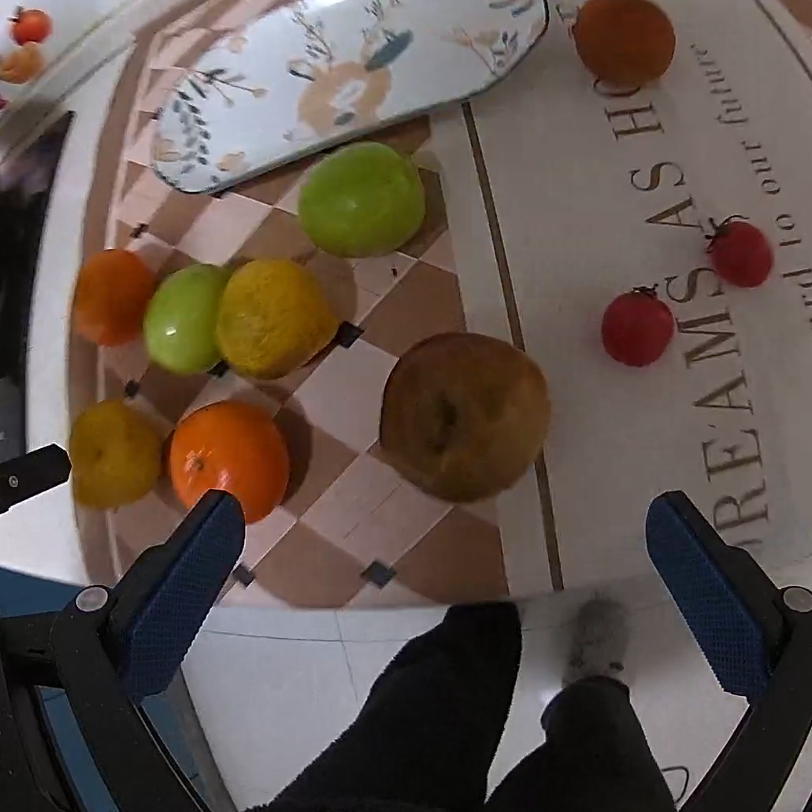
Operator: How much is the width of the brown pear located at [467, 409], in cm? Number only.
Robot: 6.1
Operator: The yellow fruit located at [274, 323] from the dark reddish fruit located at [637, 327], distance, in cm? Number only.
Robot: 15.3
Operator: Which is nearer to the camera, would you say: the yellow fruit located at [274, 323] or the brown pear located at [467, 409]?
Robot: brown pear
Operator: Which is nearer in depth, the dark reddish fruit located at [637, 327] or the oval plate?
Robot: dark reddish fruit
